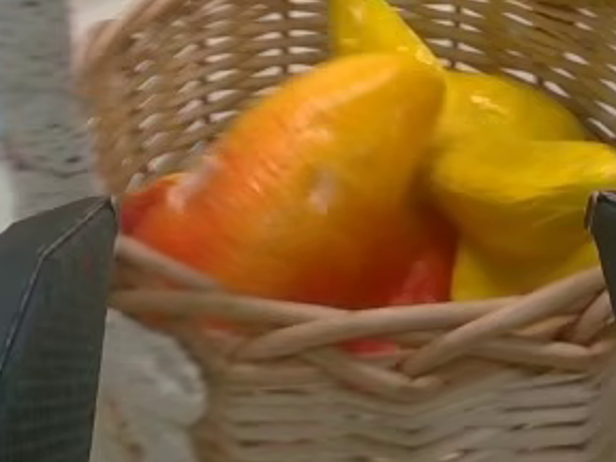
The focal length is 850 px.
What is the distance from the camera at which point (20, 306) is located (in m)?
0.070

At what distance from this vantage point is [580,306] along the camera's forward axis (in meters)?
0.152

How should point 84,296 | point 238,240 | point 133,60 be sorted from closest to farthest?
1. point 84,296
2. point 238,240
3. point 133,60

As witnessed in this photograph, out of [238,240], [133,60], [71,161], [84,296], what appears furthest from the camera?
[133,60]

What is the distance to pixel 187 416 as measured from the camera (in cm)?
16.0

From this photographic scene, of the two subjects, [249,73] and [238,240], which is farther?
[249,73]

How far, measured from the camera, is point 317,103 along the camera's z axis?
23.0 cm

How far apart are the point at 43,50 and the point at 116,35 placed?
5.28 inches

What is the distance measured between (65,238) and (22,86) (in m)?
0.068

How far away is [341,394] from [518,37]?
0.604ft

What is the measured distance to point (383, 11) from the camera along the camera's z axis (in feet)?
0.932

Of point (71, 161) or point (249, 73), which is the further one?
point (249, 73)

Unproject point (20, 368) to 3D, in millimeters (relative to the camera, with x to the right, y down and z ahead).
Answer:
(-23, 11, 66)

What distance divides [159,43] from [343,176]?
0.335 ft

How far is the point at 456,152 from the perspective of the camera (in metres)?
0.236

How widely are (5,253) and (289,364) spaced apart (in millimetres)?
83

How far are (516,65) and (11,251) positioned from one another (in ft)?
0.827

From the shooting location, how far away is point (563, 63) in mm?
289

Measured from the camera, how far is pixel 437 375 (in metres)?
0.152

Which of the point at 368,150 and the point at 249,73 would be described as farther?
the point at 249,73

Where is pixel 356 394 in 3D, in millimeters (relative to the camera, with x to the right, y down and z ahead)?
(8, 29, 155)

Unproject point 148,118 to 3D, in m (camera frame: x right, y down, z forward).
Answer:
(-0.056, -0.039, 0.291)

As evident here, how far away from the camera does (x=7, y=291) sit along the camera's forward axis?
7.2 centimetres
